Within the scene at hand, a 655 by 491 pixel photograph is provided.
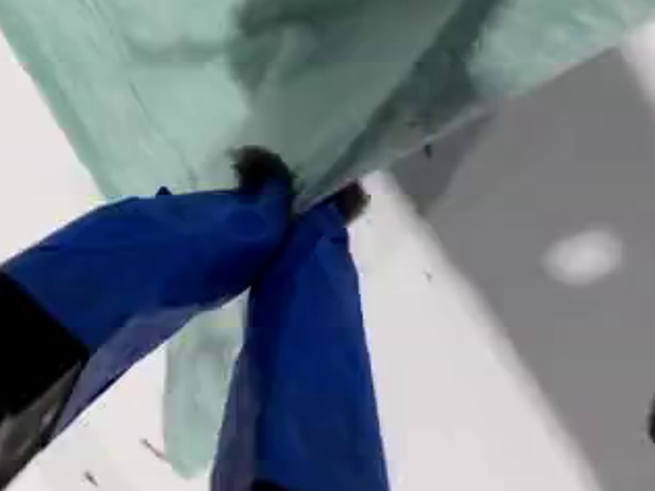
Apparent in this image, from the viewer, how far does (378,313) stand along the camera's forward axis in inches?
8.56

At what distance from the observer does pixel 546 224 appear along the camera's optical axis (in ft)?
0.624

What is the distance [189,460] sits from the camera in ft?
0.866

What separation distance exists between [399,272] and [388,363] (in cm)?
2.3

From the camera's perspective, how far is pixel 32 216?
25.6cm

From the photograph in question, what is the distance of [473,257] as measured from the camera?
0.201 metres

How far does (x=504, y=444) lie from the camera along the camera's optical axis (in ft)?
0.710

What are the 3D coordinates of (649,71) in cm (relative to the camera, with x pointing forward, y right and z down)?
(17.0, 5.2, -2.8)

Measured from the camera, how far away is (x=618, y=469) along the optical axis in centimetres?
20.6

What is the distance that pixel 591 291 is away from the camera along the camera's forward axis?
19.2 centimetres

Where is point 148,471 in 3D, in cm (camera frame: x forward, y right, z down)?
(27.7, -4.9, 6.2)

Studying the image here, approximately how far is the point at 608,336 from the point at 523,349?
0.017 metres

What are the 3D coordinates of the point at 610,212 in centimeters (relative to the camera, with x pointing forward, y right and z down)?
(18.4, 5.0, -0.6)

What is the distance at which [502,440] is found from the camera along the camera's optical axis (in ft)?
0.710
